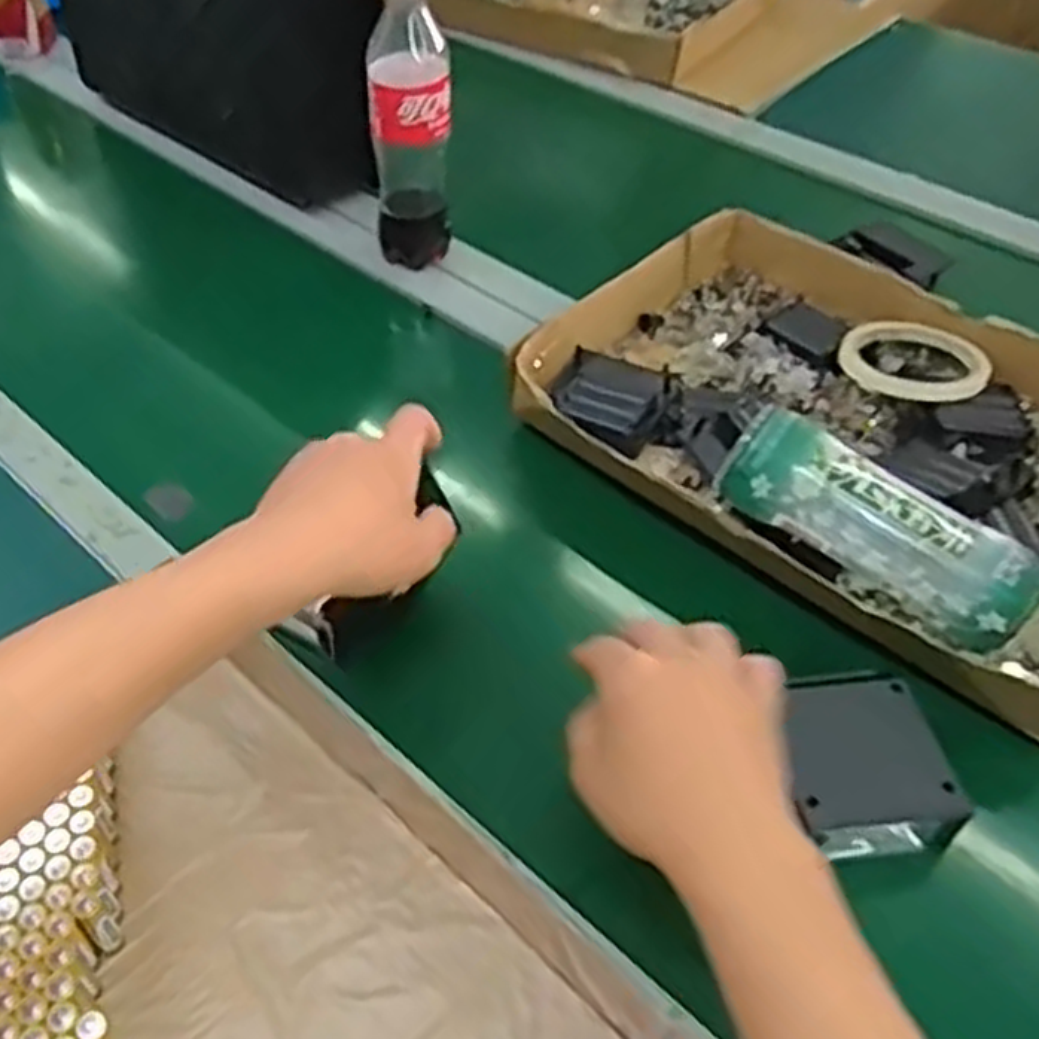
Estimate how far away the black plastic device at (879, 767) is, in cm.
55.6
